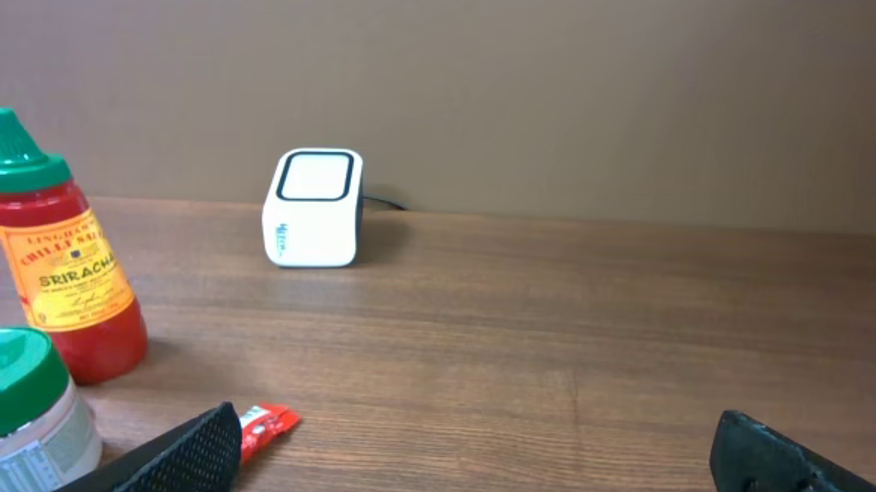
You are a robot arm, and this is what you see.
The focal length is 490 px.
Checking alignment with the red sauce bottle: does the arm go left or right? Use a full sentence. From the hand's current position, the red sauce bottle is to the left.
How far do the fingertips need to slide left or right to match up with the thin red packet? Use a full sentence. The lateral shift required before the jaws line up with the thin red packet is 0.132 m to the left.
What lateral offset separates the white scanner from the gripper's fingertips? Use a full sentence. To line the gripper up with the white scanner, it needs to move 0.163 m to the left.
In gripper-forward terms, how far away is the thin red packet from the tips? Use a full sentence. Only counting the approach direction, the thin red packet is forward of the fingertip plane by 0.161 m.
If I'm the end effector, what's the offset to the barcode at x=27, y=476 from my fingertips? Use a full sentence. For the tool tip to get to the barcode at x=27, y=476, move it 0.220 m to the left, 0.126 m down and 0.097 m forward.
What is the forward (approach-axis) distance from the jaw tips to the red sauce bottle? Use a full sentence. Along where the gripper points, the separation between its tips and the red sauce bottle is 0.196 m.
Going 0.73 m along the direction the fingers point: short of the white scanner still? No
